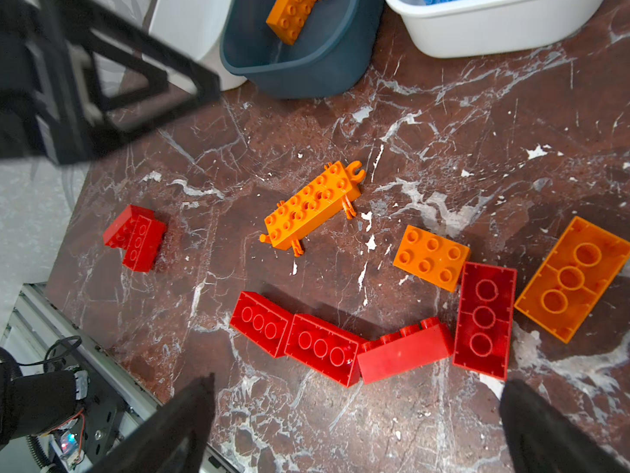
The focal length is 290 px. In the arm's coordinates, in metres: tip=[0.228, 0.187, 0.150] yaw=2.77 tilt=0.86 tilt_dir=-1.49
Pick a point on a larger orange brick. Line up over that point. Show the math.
Larger orange brick: at (589, 254)
Going straight down, the gripper lands at: (427, 352)
Gap right in the picture ≈ 0.097 m
Gap up in the picture ≈ 0.054 m
Picture right, in the arm's axes = (cos(yaw), sin(yaw)) = (cos(2.77), sin(2.77)) = (-0.932, 0.363)
Picture up, in the arm's axes = (-sin(yaw), cos(yaw)) = (-0.363, -0.932)
Move = gap right × picture right + gap up × picture up = 0.097 × (-0.932, 0.363) + 0.054 × (-0.363, -0.932) = (-0.110, -0.015) m
New position = tip + move = (0.228, 0.187) + (-0.110, -0.015) = (0.118, 0.172) m
Distance to move = √((-0.110)² + (-0.015)²) = 0.111 m
Lined up to begin with (within 0.02 m)? 0.111 ≥ 0.02, so no
